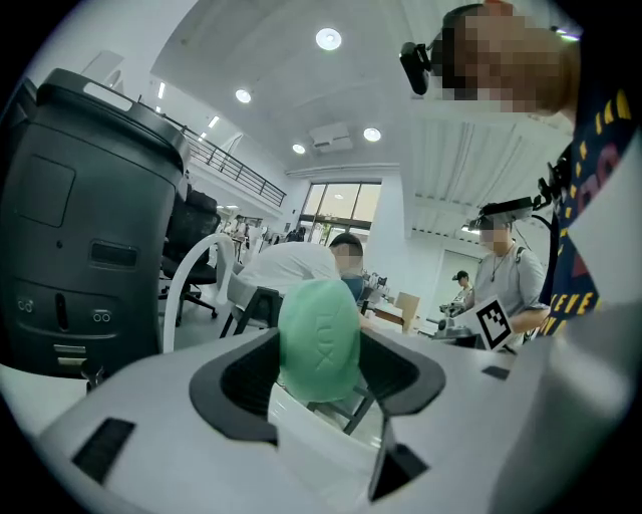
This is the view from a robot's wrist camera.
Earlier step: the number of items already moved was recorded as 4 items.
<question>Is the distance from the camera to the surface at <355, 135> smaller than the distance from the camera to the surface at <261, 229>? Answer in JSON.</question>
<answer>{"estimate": true}</answer>
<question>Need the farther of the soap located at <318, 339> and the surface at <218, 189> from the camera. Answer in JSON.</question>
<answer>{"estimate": "surface at <218, 189>"}</answer>
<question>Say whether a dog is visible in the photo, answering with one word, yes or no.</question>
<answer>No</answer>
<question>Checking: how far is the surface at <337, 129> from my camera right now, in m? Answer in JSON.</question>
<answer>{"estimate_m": 3.78}</answer>
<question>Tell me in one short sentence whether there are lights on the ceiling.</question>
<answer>Yes, there are several round lights on the ceiling.</answer>
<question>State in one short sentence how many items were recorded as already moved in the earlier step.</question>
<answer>The earlier step recorded 4 items as already moved.</answer>
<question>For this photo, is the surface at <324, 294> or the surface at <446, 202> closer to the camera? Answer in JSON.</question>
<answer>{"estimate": "surface at <324, 294>"}</answer>
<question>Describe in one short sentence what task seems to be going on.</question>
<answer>A gripper seems to be picking up or moving a bar of soap.</answer>
